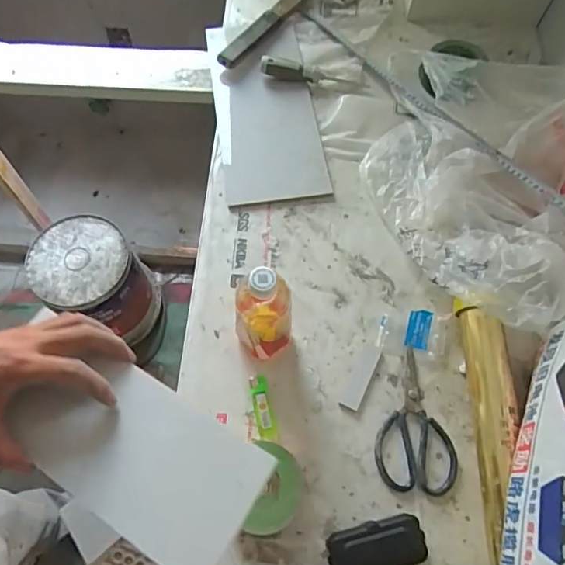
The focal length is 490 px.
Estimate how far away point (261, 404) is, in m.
0.631
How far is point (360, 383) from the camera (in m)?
0.652
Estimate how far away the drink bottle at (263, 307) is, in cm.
59.8
